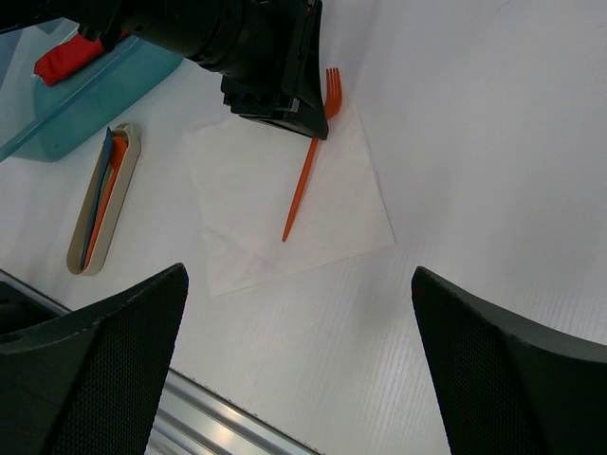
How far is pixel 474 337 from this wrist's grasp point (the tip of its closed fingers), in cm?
7.3

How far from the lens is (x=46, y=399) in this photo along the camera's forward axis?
0.07 meters

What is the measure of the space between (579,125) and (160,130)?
440 millimetres

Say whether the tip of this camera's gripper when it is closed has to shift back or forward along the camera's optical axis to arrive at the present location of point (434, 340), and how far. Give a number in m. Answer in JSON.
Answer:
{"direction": "back", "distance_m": 0.026}

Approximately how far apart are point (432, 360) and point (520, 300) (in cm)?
20.5

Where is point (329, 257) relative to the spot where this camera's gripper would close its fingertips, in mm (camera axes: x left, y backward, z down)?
(-26, -204, 11)

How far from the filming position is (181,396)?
390 millimetres

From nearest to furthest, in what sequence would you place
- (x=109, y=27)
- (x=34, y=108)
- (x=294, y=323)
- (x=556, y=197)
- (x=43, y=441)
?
(x=43, y=441), (x=109, y=27), (x=556, y=197), (x=294, y=323), (x=34, y=108)

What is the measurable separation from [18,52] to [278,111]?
0.54 m

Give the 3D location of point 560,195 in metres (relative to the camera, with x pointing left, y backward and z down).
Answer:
(-0.200, -0.288, -0.025)

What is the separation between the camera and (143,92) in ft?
1.59

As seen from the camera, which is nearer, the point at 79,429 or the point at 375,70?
the point at 79,429

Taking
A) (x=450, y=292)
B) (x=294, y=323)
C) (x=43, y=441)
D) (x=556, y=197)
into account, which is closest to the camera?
(x=43, y=441)

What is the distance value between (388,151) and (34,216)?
1.693ft

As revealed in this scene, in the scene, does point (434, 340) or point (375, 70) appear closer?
point (434, 340)

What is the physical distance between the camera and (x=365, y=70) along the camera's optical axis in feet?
1.22

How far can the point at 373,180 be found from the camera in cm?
34.9

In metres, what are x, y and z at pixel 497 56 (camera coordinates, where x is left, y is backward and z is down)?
(-0.170, -0.325, -0.151)

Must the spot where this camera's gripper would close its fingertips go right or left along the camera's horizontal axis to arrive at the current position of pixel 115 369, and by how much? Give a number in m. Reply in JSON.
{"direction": "left", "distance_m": 0.045}

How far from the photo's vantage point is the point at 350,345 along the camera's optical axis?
0.33 m

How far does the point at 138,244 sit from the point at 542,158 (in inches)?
16.91

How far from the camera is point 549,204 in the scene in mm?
290

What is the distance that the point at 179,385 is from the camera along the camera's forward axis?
39.4 cm

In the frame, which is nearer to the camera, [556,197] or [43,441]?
[43,441]

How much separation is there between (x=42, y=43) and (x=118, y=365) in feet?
2.24

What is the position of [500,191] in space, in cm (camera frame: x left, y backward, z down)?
(-16.2, -30.6, -3.0)

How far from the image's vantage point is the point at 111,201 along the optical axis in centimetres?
46.5
